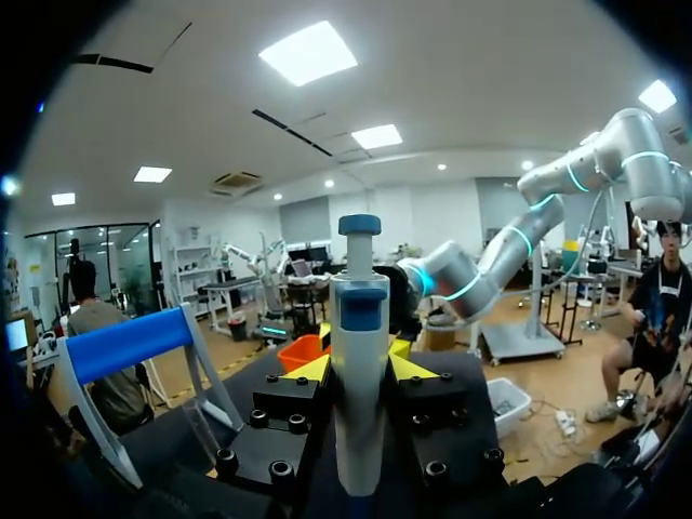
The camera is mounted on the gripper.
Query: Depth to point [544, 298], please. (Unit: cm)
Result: 286.9 centimeters
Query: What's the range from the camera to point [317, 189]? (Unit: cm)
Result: 502.9 centimeters
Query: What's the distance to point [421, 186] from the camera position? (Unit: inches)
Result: 190.9 inches
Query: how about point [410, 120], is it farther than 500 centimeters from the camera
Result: no
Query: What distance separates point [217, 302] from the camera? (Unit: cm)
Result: 422.6 centimeters
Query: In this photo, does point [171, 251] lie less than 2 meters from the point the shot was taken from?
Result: no
